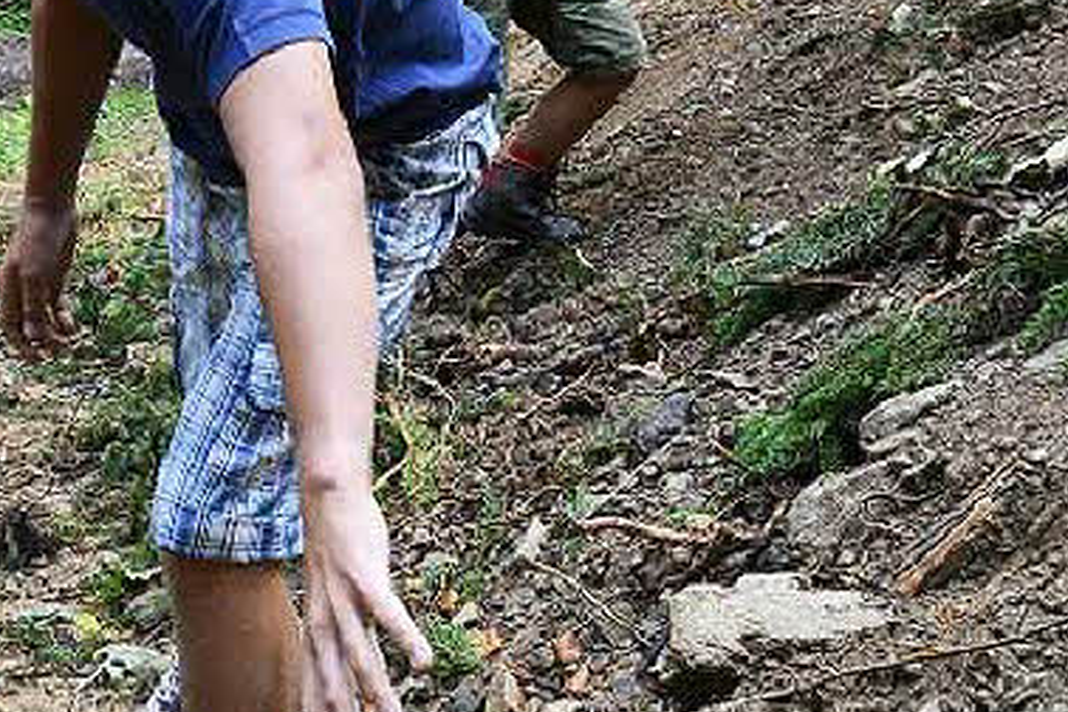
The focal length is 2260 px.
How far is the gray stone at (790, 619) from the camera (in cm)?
381.4
